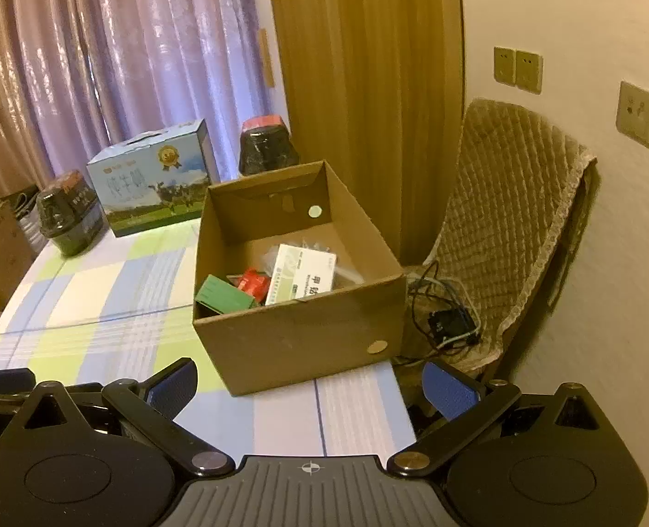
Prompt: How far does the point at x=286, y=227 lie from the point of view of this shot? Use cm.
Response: 64.2

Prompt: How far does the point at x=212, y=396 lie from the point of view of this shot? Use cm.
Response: 38.4

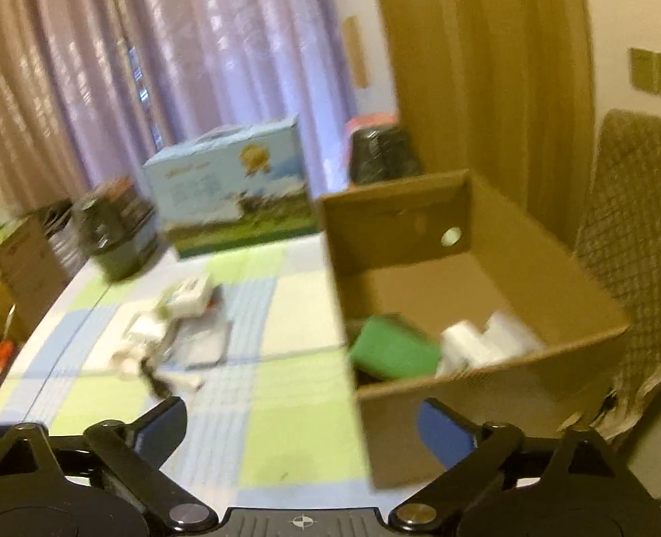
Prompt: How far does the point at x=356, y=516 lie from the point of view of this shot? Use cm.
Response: 5.5

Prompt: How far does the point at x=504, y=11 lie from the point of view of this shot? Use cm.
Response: 61.8

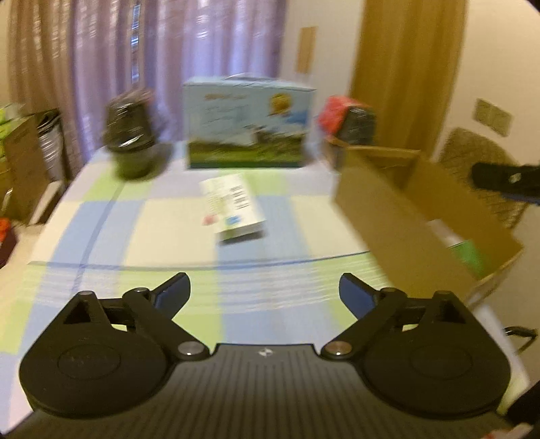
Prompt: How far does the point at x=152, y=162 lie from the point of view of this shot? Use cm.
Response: 53.2

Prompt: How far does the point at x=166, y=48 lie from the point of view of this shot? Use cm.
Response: 107.6

